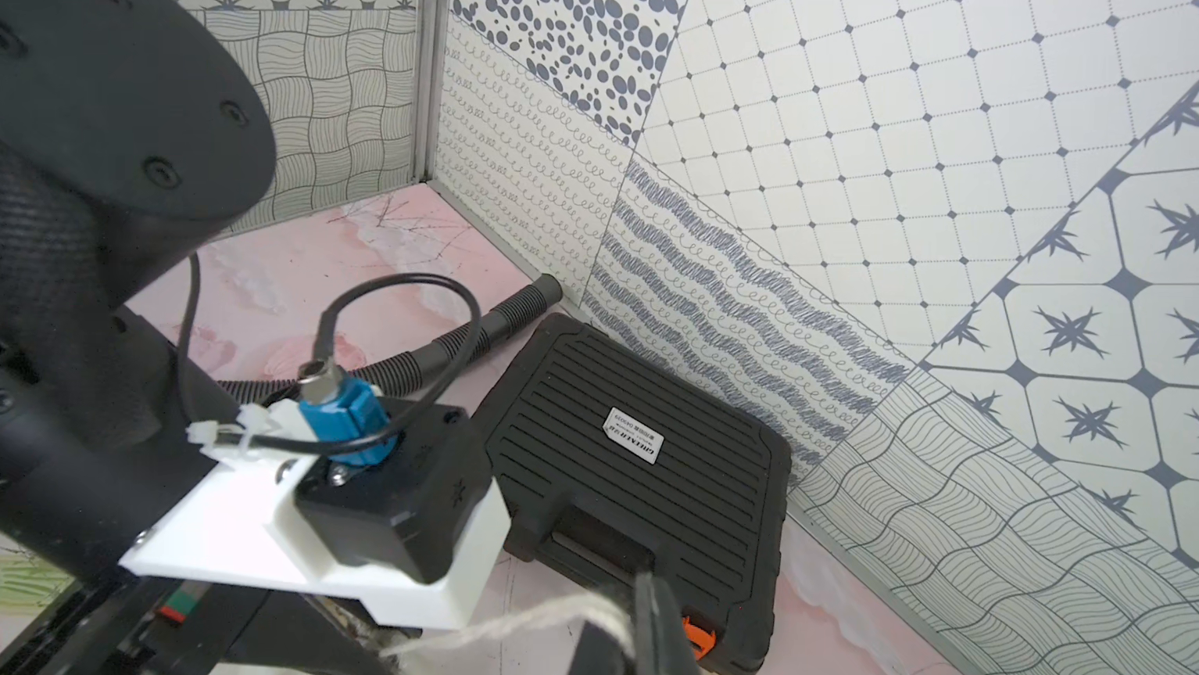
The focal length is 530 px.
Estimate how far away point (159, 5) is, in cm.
11.9
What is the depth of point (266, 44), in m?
0.66
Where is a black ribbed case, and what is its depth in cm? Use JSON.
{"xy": [614, 514], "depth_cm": 54.1}
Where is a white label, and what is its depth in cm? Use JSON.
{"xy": [625, 429], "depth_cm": 61.6}
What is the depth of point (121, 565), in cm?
14.1
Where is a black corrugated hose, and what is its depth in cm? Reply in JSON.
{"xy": [406, 371], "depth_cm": 61.3}
